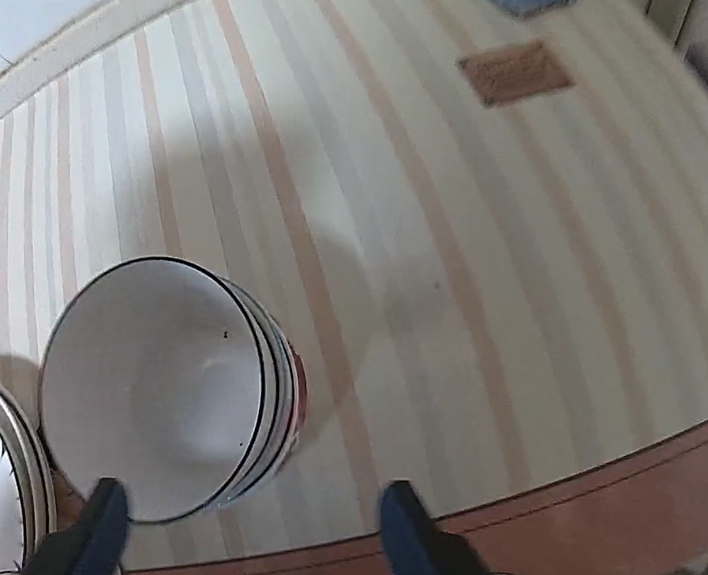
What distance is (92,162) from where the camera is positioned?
1.180 ft

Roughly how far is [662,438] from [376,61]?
307 millimetres

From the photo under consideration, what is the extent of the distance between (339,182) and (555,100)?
16.3 cm

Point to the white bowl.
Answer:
[154, 395]

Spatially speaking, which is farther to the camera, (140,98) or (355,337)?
(140,98)

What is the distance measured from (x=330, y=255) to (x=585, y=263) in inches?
6.06

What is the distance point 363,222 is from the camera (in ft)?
0.97

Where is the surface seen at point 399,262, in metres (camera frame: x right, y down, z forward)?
(0.027, -0.015, 0.285)

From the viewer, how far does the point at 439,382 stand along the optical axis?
0.860 ft

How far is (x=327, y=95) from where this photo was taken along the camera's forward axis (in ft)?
1.08

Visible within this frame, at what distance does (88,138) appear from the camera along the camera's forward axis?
370 mm

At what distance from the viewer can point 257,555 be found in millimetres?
250

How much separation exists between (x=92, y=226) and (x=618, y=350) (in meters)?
0.37

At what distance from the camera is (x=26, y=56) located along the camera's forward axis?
37.8 centimetres

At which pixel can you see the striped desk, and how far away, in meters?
(414,222), 0.291 meters

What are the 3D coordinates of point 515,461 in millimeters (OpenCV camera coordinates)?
(91, 89, 242)

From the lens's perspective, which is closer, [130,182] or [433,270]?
[433,270]

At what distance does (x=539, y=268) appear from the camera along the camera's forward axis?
10.62 inches

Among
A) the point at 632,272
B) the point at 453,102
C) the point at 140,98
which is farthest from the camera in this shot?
the point at 140,98
